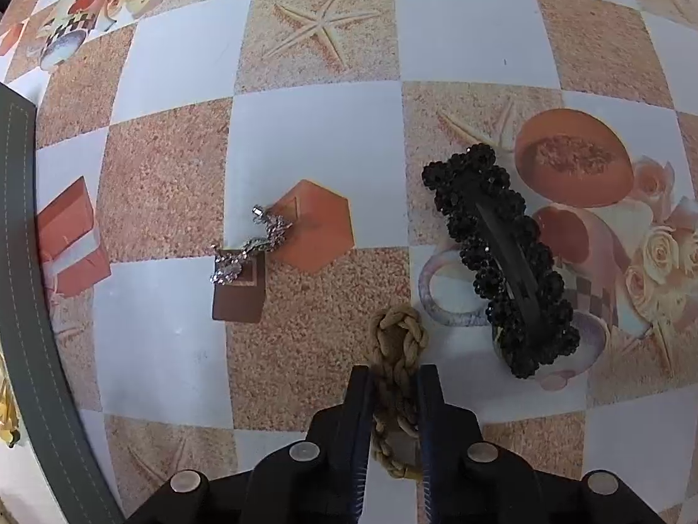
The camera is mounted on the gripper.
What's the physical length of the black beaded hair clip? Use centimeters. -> 8.0 centimeters
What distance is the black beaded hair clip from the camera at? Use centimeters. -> 12.5 centimeters
